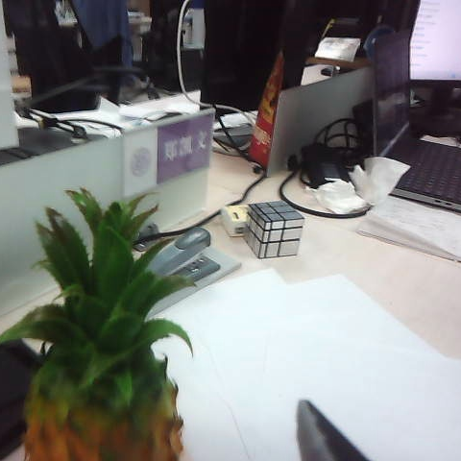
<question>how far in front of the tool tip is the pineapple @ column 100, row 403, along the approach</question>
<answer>3.8 in</answer>
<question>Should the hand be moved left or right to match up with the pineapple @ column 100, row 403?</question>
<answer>left</answer>
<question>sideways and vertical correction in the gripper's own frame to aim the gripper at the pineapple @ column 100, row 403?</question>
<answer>left by 1.2 in, then down by 4.5 in</answer>
